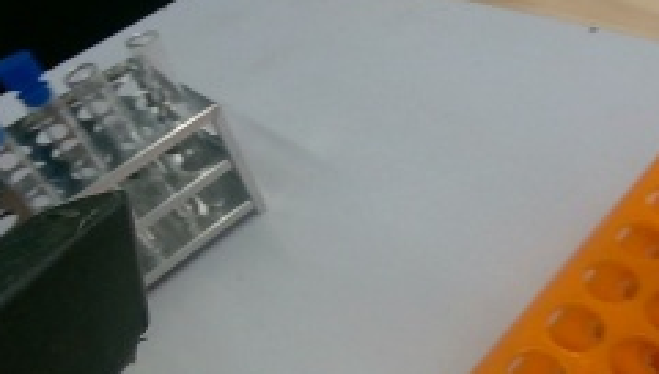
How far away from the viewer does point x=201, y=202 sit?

334mm

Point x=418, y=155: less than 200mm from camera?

Nope

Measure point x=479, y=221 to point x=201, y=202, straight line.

150mm

